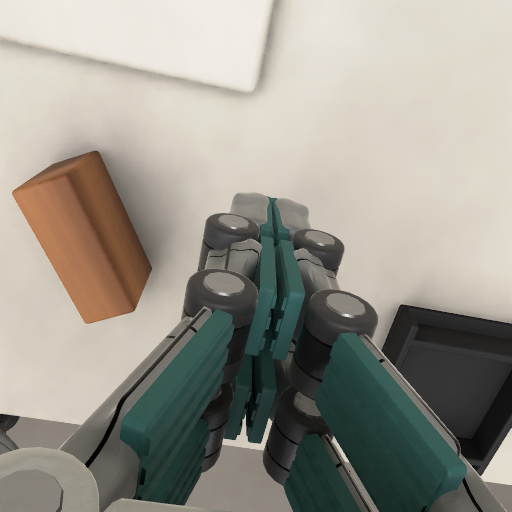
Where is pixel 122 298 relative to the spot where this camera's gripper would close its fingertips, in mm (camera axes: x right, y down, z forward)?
(-71, 14, 94)

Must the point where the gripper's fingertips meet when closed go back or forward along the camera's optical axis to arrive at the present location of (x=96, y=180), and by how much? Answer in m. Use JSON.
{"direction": "forward", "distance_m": 0.094}

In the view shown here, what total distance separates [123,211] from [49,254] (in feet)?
0.171

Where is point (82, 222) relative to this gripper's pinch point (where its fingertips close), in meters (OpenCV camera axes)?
(-0.085, -0.025, 0.074)

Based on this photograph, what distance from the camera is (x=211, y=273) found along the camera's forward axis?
9.6 centimetres

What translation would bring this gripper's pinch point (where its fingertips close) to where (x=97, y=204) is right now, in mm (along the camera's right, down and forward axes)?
(-82, -35, 87)

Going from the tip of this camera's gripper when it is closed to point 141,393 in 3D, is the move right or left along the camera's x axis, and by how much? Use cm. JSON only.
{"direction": "left", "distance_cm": 1.7}

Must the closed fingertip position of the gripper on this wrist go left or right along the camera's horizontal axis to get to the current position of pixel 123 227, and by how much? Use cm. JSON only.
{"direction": "left", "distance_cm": 7.6}

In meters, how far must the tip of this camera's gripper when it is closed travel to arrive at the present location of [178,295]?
0.161

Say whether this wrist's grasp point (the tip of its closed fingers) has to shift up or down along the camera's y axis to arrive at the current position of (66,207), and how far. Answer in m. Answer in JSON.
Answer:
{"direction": "up", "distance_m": 0.032}

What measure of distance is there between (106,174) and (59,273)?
0.062m

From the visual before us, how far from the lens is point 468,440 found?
13.83 inches

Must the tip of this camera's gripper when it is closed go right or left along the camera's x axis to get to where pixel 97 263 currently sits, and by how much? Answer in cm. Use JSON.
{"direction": "left", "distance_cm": 8.1}

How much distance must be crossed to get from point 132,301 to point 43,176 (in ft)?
0.253

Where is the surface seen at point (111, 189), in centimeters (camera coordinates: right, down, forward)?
(-8.2, -3.8, 25.9)

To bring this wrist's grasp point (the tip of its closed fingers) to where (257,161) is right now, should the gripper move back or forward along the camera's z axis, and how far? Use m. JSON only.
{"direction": "forward", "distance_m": 0.112}

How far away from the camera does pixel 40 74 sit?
0.239 metres

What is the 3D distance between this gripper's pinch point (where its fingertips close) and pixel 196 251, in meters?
0.143

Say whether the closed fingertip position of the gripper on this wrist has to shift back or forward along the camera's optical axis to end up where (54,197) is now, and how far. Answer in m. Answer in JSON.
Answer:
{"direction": "forward", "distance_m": 0.069}

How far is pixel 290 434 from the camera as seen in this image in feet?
0.342
